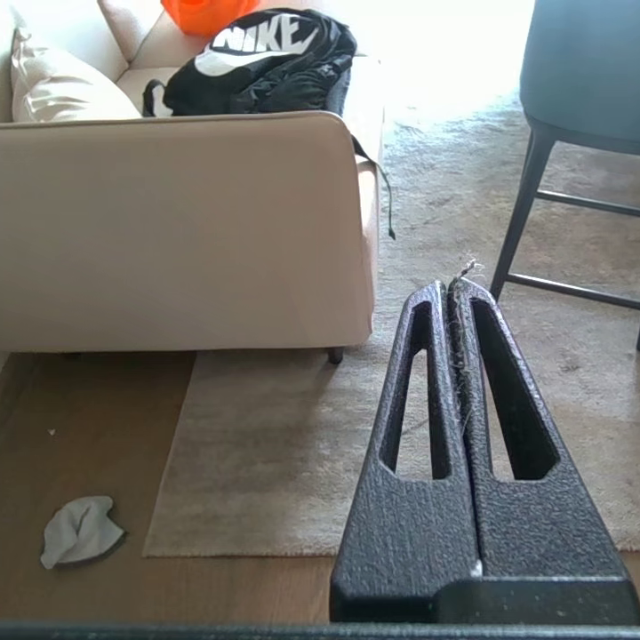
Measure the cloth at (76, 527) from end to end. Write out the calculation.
Actual size ≈ 11.9 cm
Edges: (69, 501), (86, 561)
Apparent size = √((86 − 69)² + (561 − 501)²) = 62 px
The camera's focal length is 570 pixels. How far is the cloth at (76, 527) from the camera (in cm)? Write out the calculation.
Depth = focal length × actual size / apparent size = 570 × 11.9 / 62 = 109.4 cm
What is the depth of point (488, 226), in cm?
164.3
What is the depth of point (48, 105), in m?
0.980
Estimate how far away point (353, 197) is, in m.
0.929
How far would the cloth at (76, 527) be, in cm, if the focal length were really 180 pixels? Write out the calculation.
Depth = focal length × actual size / apparent size = 180 × 11.9 / 62 = 34.5 cm
